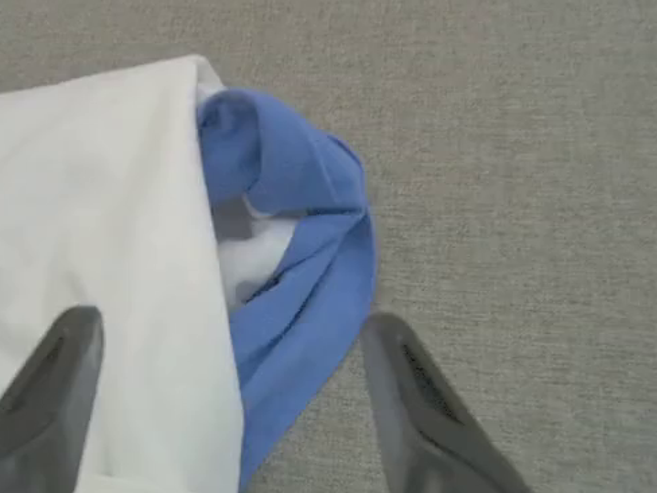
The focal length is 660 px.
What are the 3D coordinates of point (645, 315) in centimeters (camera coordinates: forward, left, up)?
(19.3, -8.3, -1.9)

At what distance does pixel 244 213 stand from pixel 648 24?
0.537ft

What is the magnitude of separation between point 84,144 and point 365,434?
111 mm

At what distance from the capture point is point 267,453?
180 mm

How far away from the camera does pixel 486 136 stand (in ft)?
0.76

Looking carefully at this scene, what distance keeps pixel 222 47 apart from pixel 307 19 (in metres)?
0.04

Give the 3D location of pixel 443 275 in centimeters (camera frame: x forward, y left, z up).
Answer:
(20.4, -3.3, -0.9)

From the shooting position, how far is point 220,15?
282 millimetres

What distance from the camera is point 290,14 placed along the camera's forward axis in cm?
27.7

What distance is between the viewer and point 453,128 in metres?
0.23

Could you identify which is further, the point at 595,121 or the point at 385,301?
the point at 595,121

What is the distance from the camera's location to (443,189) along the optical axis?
221mm

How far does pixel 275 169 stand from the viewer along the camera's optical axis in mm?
177

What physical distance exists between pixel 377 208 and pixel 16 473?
0.533 ft

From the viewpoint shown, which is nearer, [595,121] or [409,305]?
[409,305]

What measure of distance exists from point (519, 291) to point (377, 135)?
7.2 cm

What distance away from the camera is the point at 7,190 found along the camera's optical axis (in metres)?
0.18

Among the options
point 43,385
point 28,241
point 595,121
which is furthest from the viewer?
point 595,121

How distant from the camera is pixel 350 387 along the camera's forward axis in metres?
0.19

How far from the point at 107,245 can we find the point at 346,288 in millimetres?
68

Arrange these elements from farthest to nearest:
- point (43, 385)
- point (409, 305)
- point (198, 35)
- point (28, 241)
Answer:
point (198, 35), point (409, 305), point (28, 241), point (43, 385)

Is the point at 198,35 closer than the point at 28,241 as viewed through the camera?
No

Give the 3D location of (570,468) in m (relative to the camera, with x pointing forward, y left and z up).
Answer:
(0.173, -0.058, -0.054)
